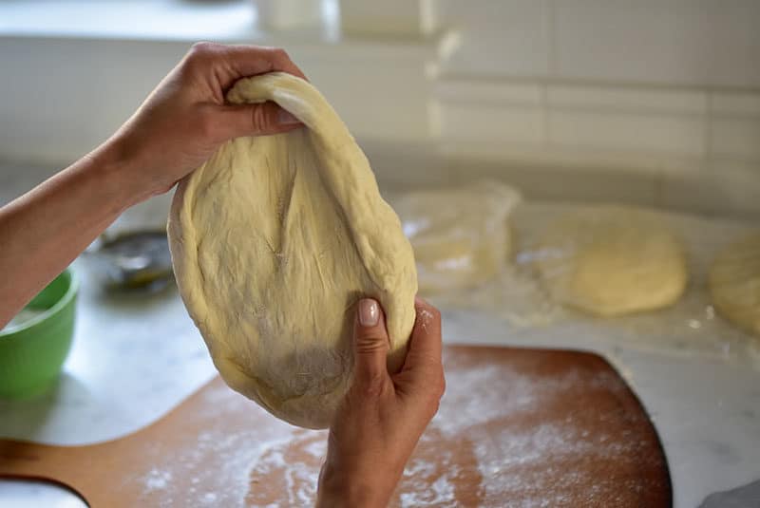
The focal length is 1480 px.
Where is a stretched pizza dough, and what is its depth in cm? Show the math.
Location: (291, 255)
Edge pixels: (274, 73), (305, 426)
Size in the image = √((305 − 274)² + (426 − 73)²) = 354 px
Actual size ≈ 26.0 cm
Distance from the camera = focal length × actual size / size in the image = 1480 × 26.0 / 354 = 108.7 cm
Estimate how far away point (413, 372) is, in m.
1.055
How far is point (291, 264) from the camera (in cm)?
107.9
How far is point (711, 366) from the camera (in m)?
1.253
